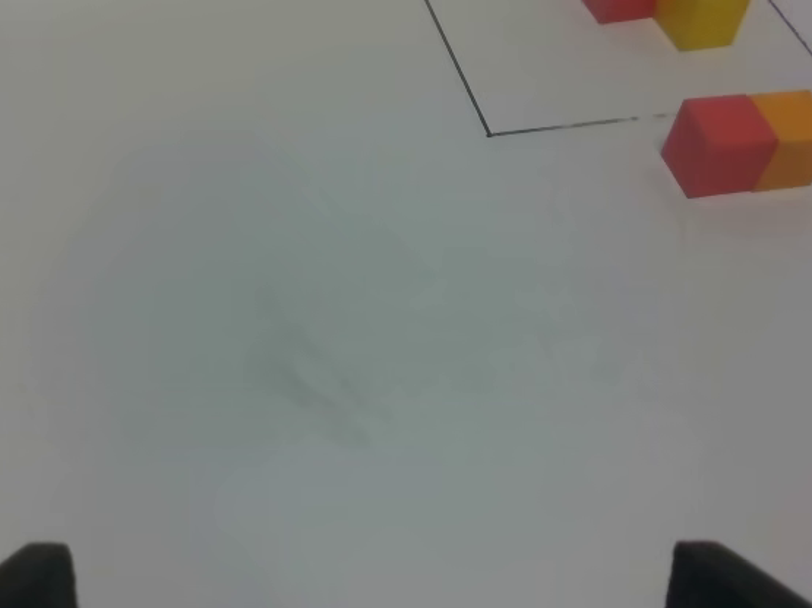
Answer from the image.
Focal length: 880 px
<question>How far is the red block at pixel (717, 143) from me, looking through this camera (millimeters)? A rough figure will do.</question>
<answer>427</answer>
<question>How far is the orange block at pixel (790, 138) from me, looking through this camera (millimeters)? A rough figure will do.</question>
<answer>421</answer>
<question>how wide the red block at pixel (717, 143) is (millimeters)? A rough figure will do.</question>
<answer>56</answer>
